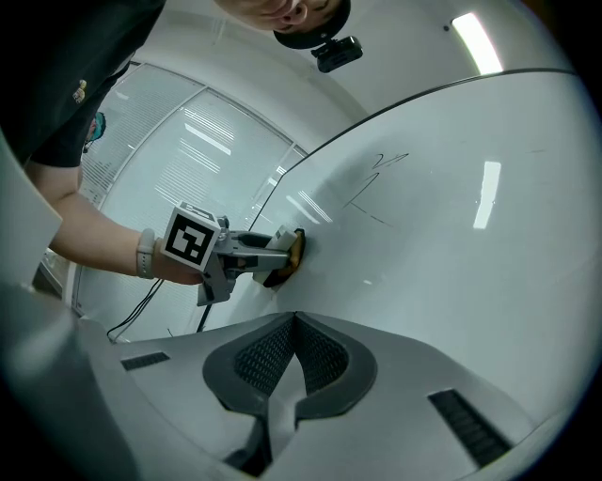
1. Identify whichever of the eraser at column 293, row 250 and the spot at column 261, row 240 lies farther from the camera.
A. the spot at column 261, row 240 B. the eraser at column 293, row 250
A.
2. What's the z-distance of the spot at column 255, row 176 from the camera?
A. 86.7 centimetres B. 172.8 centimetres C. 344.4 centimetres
A.
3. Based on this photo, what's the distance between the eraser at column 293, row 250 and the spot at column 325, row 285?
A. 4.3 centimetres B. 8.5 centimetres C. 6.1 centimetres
B.
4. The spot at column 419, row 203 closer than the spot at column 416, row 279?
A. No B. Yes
A.
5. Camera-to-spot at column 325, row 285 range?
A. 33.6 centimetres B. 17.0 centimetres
B.
